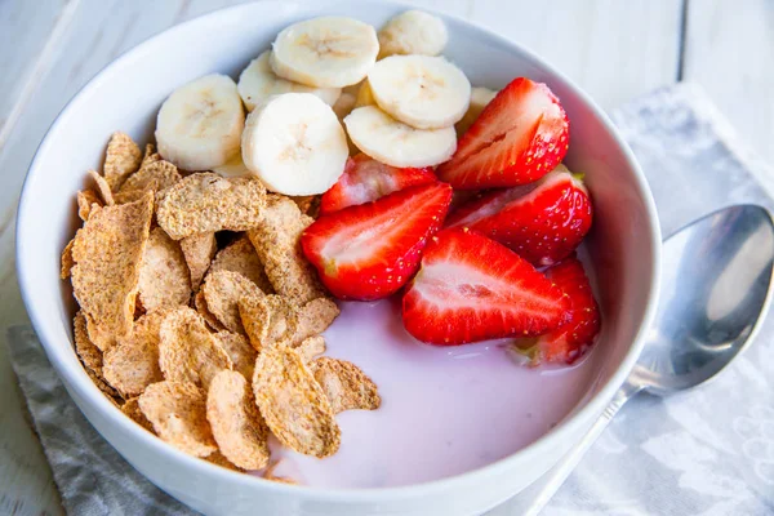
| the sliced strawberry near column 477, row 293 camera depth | 30.1 cm |
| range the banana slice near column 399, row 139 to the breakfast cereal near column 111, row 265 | 7.6 cm |
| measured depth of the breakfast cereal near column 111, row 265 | 29.5 cm |
